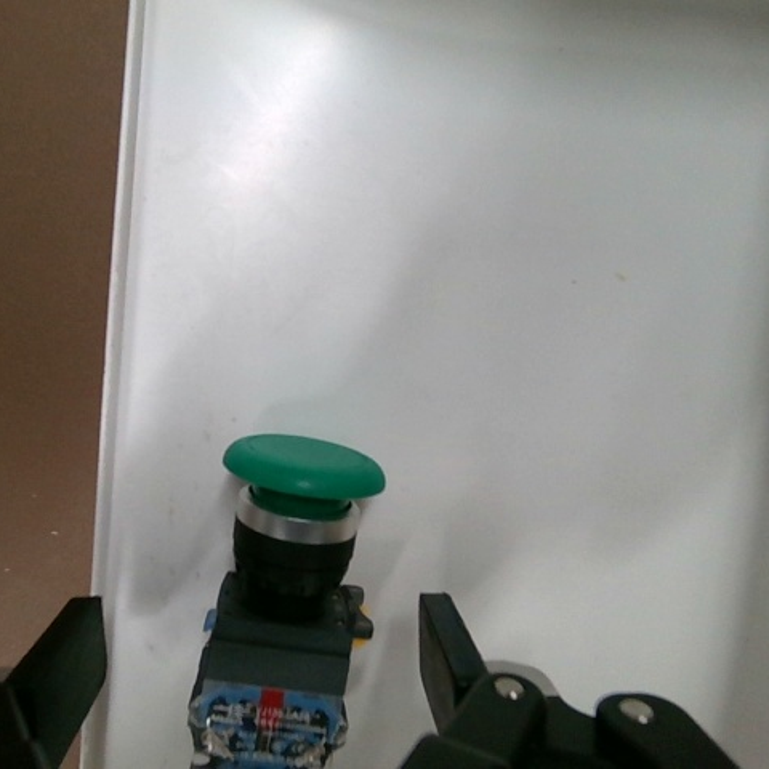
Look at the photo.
(1) Could you tell me the side and height adjustment to line the gripper up with the green-capped button at [310, 479]?
Solution: Right 0.5 inches; up 1.7 inches.
